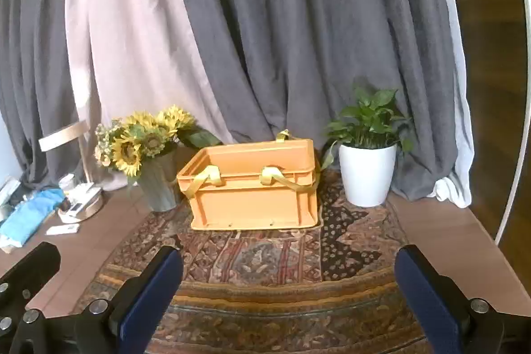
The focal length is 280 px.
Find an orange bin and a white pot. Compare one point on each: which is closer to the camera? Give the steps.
Orange bin: at (263, 185), depth: about 54.3 cm
White pot: at (367, 170), depth: about 59.9 cm
Comparison: 54.3 < 59.9
Closer to the camera: orange bin
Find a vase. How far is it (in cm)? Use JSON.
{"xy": [158, 172], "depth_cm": 64.8}
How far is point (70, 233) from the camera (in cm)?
61.3
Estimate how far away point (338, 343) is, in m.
0.33
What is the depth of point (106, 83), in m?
0.70
